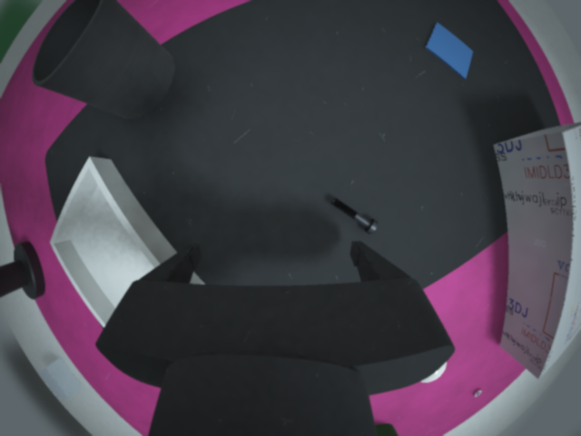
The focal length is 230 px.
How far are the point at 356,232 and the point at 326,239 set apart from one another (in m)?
0.02

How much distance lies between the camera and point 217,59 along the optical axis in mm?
152

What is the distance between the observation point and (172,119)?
159 millimetres

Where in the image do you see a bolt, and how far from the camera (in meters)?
(353, 214), 0.157 meters

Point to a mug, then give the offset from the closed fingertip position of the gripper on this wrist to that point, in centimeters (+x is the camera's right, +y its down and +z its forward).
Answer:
(113, 64), offset (-10.0, -11.7, -6.0)

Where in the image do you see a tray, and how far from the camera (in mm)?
(104,239), 169 mm

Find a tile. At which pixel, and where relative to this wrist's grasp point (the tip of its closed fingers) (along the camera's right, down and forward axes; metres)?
(449,50), offset (0.166, -0.185, -0.007)

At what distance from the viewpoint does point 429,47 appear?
0.468ft

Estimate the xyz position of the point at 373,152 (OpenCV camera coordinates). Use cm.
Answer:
(6.2, -4.9, 15.9)

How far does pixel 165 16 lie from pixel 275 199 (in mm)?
231

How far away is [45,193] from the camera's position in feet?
0.56

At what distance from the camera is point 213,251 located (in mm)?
170

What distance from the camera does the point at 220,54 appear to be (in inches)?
5.97

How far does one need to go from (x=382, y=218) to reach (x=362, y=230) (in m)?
0.02

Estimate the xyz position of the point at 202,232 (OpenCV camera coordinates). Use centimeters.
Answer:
(-6.8, 1.2, 16.9)

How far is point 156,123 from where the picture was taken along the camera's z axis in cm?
15.9

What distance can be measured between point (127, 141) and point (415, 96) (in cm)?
25.3

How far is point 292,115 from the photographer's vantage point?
0.16 m
